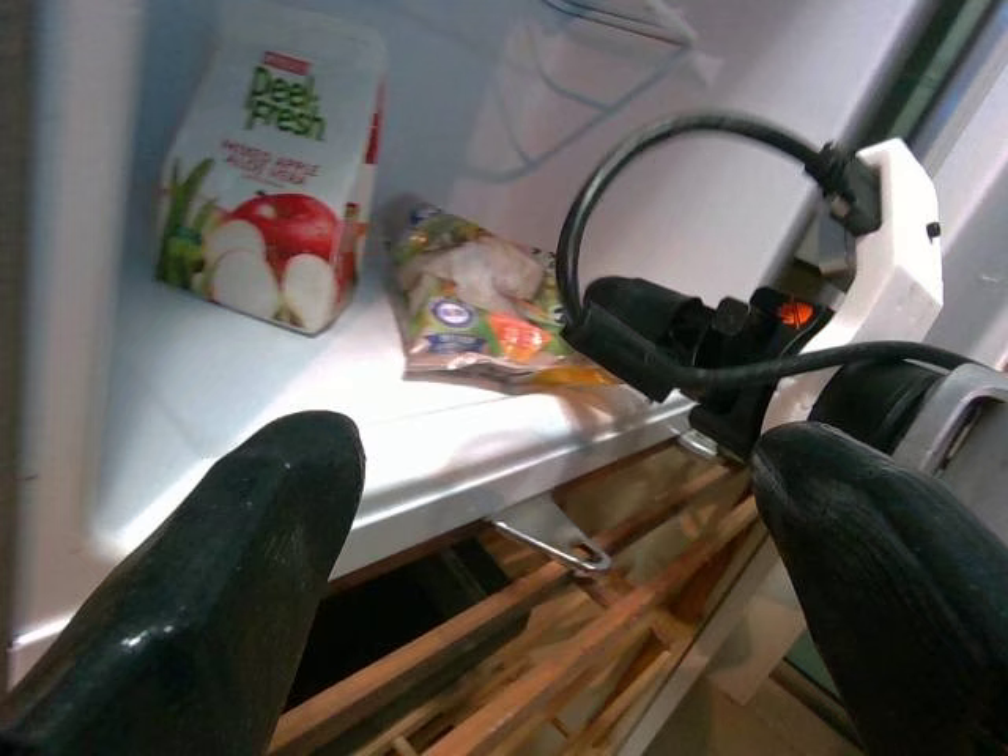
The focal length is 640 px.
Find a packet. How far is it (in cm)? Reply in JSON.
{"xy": [268, 180], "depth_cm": 24.3}
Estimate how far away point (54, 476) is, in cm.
11.7
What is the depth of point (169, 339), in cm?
22.4
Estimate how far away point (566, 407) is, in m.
0.30
